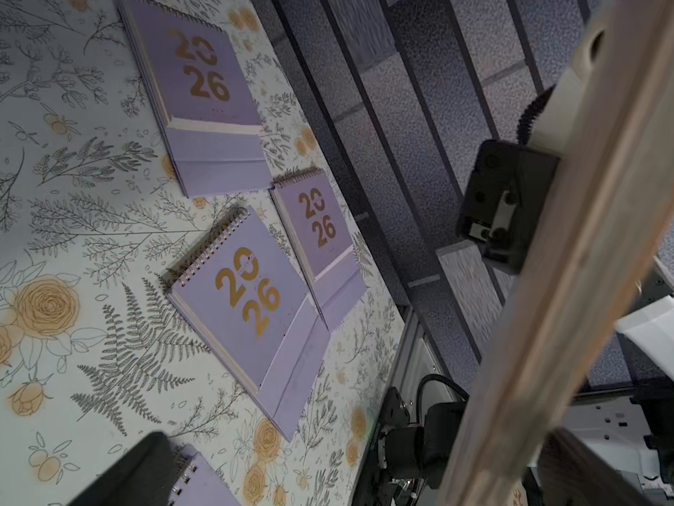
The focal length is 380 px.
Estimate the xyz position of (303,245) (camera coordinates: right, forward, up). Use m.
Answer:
(-0.046, 0.540, 0.011)

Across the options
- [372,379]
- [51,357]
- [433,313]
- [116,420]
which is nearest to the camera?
[51,357]

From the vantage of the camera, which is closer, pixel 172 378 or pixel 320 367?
pixel 172 378

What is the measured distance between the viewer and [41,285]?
0.927ft

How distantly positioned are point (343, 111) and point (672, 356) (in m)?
0.591

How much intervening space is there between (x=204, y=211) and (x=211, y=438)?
8.45 inches

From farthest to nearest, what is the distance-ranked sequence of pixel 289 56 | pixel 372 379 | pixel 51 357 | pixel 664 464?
pixel 289 56, pixel 372 379, pixel 664 464, pixel 51 357

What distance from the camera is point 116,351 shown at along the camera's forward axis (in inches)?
12.37

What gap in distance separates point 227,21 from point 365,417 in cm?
59.2

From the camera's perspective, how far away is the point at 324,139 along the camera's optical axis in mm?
756

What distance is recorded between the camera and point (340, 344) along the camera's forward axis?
57.8cm

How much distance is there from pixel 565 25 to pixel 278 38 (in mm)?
487

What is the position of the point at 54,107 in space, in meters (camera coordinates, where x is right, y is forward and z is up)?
(-0.233, 0.319, 0.114)

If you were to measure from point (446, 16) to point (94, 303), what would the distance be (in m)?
0.607

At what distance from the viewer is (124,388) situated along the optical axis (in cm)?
31.3

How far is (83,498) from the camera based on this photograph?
0.076 metres

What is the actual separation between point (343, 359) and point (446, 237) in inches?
12.67

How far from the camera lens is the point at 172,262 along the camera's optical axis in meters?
0.376

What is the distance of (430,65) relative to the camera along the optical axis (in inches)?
24.64

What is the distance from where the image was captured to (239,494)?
37.4 centimetres

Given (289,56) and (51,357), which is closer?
(51,357)

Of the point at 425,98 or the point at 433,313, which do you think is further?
the point at 433,313

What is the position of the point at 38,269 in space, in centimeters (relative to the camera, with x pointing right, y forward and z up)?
(-21.4, 28.3, -1.0)
